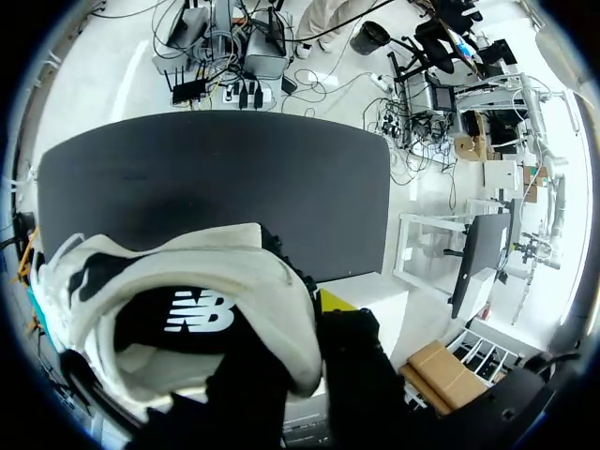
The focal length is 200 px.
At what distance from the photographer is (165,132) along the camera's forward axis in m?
0.32

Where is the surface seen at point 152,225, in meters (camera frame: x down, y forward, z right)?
(0.011, 0.335, -0.329)

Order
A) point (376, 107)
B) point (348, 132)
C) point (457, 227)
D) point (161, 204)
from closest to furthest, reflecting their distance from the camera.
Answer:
point (161, 204) < point (348, 132) < point (457, 227) < point (376, 107)

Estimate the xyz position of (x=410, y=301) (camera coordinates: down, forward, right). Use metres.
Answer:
(0.885, 1.810, 1.156)

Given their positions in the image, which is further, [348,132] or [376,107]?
[376,107]

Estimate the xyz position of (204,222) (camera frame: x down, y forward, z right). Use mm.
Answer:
(4, 377, -208)

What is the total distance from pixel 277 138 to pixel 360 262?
37.9 centimetres

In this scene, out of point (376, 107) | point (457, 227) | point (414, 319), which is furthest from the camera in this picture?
point (414, 319)

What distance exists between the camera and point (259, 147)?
39.2 centimetres

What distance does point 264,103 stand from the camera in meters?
0.94

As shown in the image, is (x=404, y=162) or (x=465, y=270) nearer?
(x=465, y=270)

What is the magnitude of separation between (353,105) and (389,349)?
4.844 ft

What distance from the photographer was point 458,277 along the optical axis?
3.123ft

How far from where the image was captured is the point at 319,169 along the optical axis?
44.3 cm

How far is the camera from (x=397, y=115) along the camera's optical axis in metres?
1.37

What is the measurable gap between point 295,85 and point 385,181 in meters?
1.01

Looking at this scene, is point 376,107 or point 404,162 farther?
point 404,162

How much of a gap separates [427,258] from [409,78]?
5.762ft

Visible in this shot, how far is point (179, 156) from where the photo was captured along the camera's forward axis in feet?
1.11

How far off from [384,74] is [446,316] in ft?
11.24

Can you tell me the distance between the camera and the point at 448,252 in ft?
3.62

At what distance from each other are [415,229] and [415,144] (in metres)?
0.74

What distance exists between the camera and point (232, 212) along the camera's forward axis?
1.293 feet
